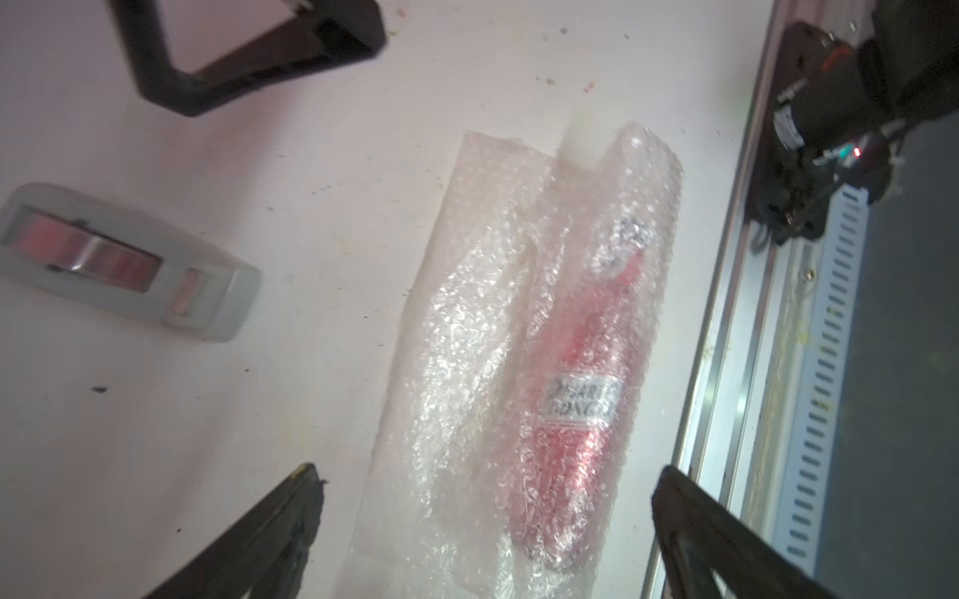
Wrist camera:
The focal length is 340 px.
> What's the range from the camera to the bubble wrap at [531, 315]? Answer in centimeters. Just the number.
24.5
> How far apart are the fingertips and the bottle? Answer in centimeters. Just the number.
12.1
> Tell me the sideways distance I'd have to cover to line up with the bubble wrap. Answer in centimeters.
right: 3.7
